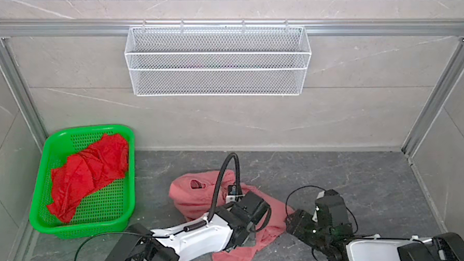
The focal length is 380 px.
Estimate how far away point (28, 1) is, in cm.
89.9
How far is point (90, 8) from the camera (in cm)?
91.0
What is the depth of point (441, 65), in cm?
103.1
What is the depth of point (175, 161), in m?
1.198
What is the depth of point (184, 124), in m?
1.190
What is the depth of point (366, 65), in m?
1.029
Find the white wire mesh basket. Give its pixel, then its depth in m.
(172, 65), 0.898 m
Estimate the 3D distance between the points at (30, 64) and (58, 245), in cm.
49.5
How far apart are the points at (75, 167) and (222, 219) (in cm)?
55.7
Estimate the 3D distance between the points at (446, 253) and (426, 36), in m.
0.652
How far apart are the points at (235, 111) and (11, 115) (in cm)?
64.1
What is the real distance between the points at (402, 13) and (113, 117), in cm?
83.1
